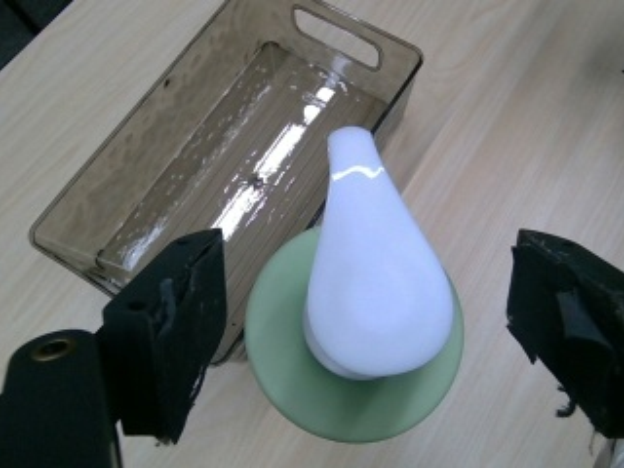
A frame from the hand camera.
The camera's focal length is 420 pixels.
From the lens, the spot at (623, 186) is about 35.0 cm away.
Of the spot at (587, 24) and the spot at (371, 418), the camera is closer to the spot at (371, 418).
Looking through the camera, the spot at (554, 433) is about 30.0 cm away.
